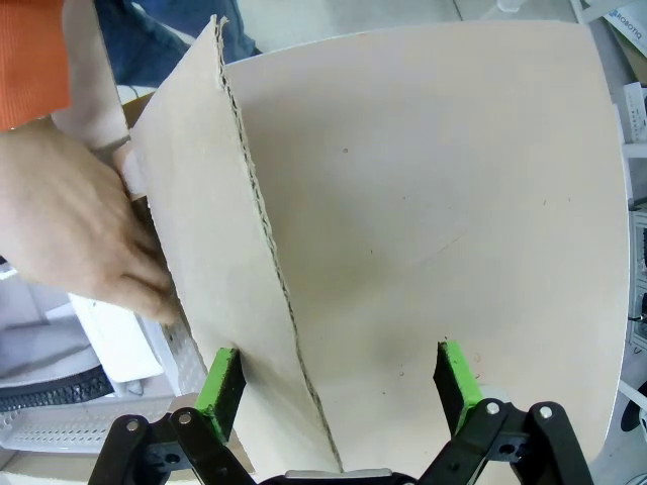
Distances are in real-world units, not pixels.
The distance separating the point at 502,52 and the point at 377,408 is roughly 35.8 cm.
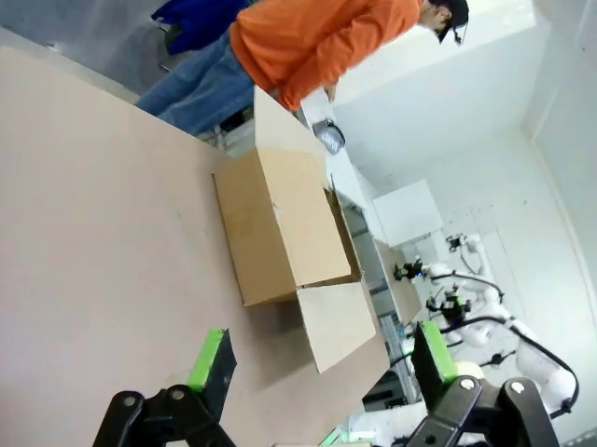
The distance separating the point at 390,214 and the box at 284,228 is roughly 201.4 cm.
